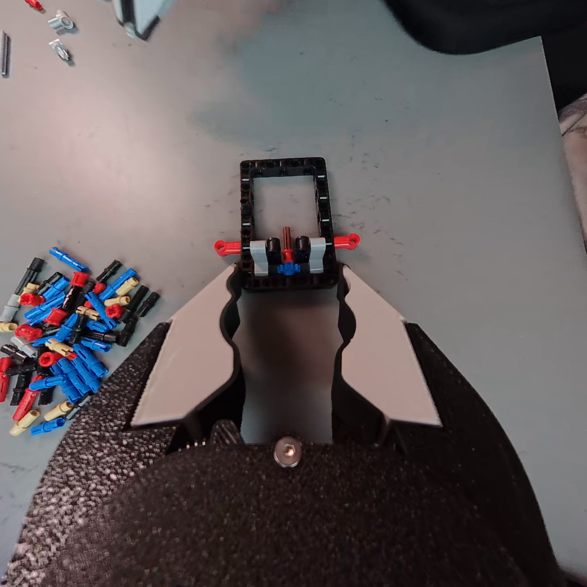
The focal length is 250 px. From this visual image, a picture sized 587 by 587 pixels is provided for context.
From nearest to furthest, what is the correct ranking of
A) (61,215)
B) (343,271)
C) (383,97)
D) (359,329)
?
(359,329), (343,271), (61,215), (383,97)

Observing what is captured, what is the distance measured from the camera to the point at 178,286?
0.496 ft

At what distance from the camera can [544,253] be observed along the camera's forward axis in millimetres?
157

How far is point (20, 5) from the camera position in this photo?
196 millimetres

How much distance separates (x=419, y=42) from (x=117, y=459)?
0.302m

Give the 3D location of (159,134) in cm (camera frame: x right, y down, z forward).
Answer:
(-9.4, -11.2, 17.3)

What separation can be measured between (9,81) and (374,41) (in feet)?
0.903

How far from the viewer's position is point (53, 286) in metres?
0.144

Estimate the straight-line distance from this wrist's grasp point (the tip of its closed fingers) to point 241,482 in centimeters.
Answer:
11.7

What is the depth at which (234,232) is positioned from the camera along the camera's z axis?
15.9cm

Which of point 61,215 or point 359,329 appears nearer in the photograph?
point 359,329

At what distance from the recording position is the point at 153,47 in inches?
7.45

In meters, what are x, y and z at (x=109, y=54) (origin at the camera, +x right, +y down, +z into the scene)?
(-0.139, -0.181, 0.187)

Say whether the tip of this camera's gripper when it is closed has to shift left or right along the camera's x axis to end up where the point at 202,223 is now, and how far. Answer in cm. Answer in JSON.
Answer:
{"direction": "left", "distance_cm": 5.9}

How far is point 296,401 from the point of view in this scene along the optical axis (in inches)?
5.43

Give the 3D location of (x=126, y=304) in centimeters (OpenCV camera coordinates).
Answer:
(-9.8, 0.6, 14.5)

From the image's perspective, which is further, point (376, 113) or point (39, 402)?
point (376, 113)

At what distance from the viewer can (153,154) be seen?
170 mm

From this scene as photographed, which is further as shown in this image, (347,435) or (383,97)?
(383,97)

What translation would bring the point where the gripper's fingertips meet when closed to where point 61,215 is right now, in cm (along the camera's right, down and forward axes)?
(-15.0, -3.6, 0.7)

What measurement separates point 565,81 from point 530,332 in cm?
22.2

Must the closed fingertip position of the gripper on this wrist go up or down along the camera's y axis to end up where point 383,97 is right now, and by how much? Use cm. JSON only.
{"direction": "up", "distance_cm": 13.0}

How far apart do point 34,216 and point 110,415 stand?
0.571ft

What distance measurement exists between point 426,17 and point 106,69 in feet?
0.786

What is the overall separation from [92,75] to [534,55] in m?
0.337

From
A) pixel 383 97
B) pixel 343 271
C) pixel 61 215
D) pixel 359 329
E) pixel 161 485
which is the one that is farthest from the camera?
pixel 383 97

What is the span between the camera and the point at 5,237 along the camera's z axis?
155 mm
